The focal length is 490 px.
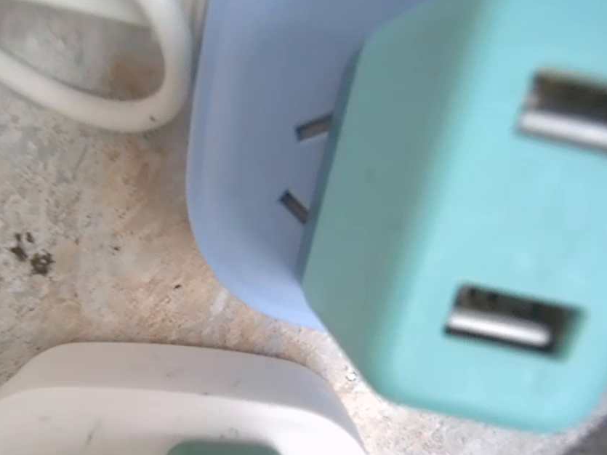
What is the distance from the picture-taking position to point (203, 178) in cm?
9.0

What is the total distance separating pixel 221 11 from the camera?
0.087 m

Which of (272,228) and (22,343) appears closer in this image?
(272,228)

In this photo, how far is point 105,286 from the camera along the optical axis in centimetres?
11.8

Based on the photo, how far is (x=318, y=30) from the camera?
90 mm

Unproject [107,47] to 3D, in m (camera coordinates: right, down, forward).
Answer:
(-0.045, -0.038, 0.112)

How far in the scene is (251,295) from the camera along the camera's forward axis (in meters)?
0.095

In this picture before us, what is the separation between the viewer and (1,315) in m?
0.114

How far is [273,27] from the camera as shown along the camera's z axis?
3.50 inches

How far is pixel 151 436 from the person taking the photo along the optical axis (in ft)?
0.306

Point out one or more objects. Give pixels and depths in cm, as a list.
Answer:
- blue socket block (260, 84): 9.0 cm
- teal charger (540, 197): 5.1 cm
- white socket block (49, 433): 9.0 cm

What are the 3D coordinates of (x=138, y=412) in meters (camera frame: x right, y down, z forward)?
(-0.034, 0.036, 0.093)

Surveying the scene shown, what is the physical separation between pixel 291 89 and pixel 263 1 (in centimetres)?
1.4

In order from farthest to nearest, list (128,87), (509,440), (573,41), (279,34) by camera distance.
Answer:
1. (509,440)
2. (128,87)
3. (279,34)
4. (573,41)

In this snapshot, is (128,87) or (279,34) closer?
(279,34)

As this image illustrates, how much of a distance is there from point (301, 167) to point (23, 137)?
2.71 inches

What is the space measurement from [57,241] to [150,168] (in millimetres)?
30

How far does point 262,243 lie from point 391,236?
0.044m
